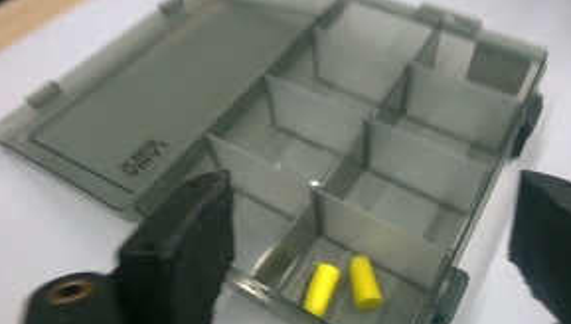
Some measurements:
- From where this photo was taken, how far away is the spot at <489, 46> (cm)? Round it. Return JSON.
- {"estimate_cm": 25}
- From where this photo was taken, how far away is the organizer box at <382, 147> (cm)? Round it. Return JSON.
- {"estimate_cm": 22}
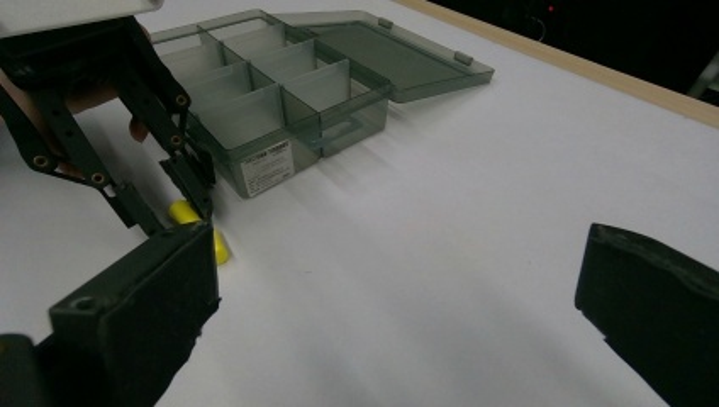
- From where this photo was taken, how far away is the spot at <433, 231> (cm)? Round it. Return JSON.
- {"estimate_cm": 23}
- From where this photo was taken, how far away is the spot at <34, 275> (cm)? Round it. Return JSON.
- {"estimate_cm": 20}
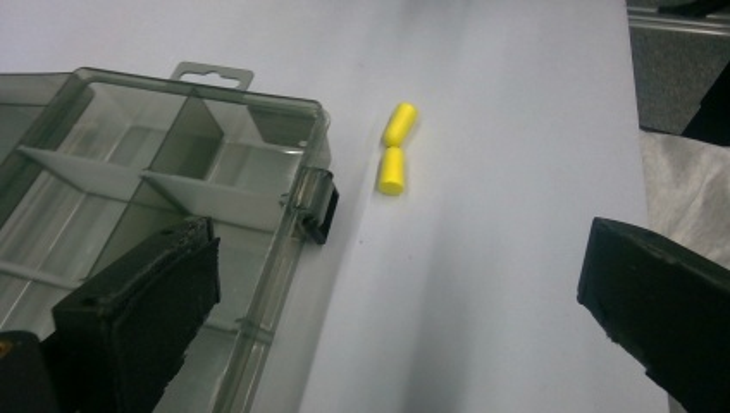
- From where this photo was taken, how far away is the spot at <116, 54> (cm)? Round it. Return JSON.
- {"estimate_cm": 25}
- From where this photo was taken, how far away is the compartment box at <155, 214> (cm)? Round it. Return JSON.
- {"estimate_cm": 17}
